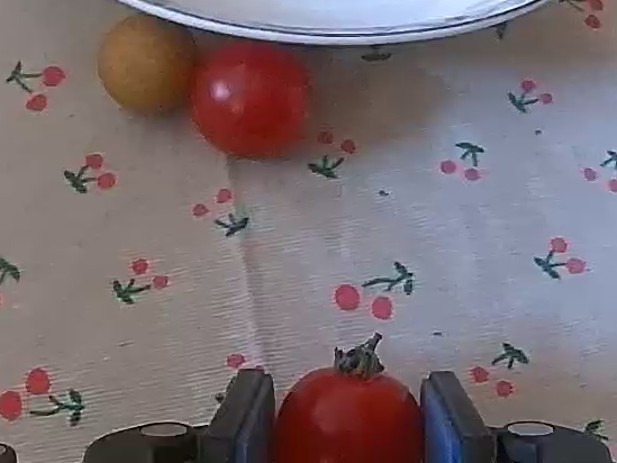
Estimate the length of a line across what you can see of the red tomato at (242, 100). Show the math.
True size ~ 2.7 cm
Opposite edges: (191, 100), (308, 100)
Size in the image = 308 - 191 = 117 px
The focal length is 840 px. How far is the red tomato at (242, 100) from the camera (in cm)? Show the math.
Depth = focal length * true size / size in the image = 840 * 2.7 / 117 = 19.4 cm
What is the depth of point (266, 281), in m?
0.19
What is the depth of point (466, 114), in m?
0.22
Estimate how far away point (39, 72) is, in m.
0.21
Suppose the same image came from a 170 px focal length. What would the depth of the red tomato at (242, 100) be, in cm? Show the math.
Depth = focal length * true size / size in the image = 170 * 2.7 / 117 = 3.9 cm
